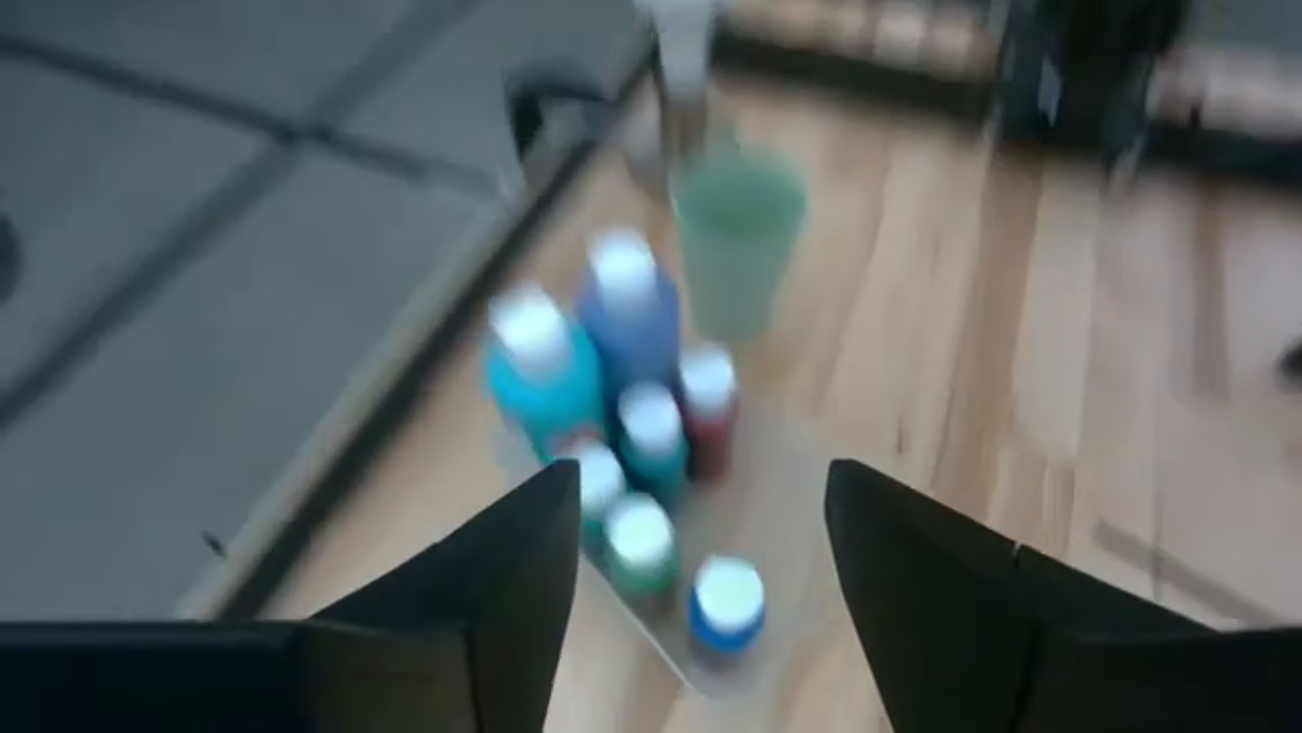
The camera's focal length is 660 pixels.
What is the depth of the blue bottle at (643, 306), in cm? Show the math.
Actual span ~ 4.5 cm
Edges: (584, 326), (679, 294)
Span in pixels = sqrt((679 - 584)**2 + (326 - 294)**2) = 100 px
Depth = focal length * actual span / span in pixels = 660 * 4.5 / 100 = 29.7 cm
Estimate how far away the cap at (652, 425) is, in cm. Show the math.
Actual span ~ 3.5 cm
Edges: (636, 386), (665, 453)
Span in pixels = sqrt((665 - 636)**2 + (453 - 386)**2) = 73 px
Depth = focal length * actual span / span in pixels = 660 * 3.5 / 73 = 31.6 cm
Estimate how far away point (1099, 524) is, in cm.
37.8
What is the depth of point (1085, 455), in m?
0.402
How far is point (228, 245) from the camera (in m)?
1.732
